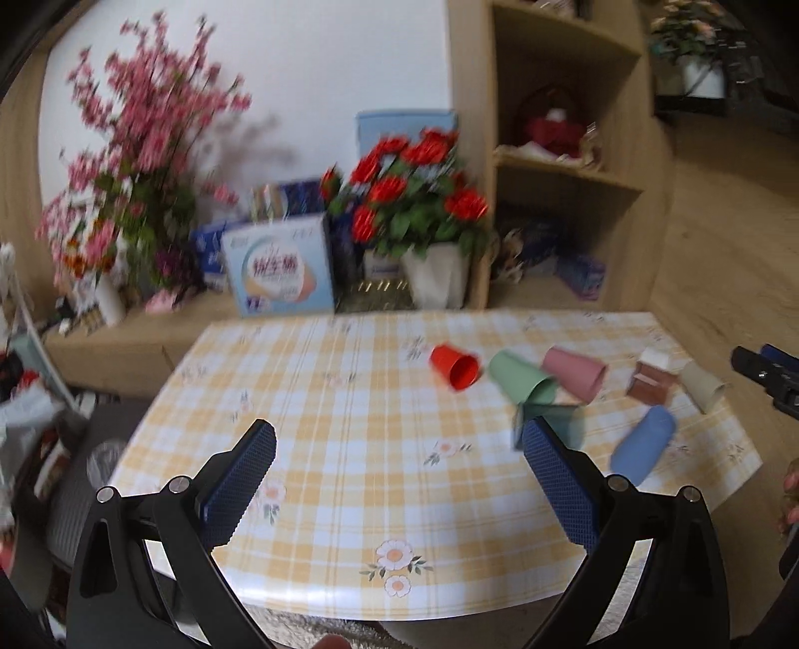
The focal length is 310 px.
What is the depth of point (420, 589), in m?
0.23
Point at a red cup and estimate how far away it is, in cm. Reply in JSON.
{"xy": [453, 363], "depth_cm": 45.9}
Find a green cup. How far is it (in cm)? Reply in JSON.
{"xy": [523, 382], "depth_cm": 41.3}
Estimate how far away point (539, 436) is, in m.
0.10
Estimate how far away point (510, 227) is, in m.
0.79
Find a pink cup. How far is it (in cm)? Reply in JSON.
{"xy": [581, 375], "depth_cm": 42.1}
